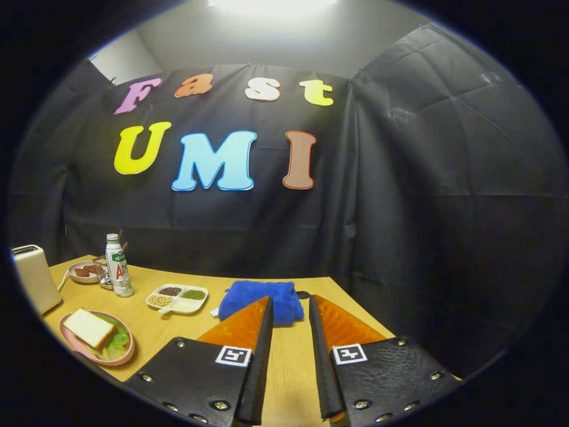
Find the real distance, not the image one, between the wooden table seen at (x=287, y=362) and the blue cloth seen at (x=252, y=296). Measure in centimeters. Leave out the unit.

19.6

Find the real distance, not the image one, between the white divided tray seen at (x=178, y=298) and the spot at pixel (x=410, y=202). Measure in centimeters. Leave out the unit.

81.5

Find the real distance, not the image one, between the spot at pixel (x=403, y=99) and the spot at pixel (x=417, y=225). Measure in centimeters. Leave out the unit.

63.2

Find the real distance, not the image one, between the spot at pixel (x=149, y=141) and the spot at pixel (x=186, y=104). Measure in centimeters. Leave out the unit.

28.6

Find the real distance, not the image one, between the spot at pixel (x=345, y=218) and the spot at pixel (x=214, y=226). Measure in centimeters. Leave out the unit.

56.1

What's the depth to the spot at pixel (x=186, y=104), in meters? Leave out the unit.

0.756

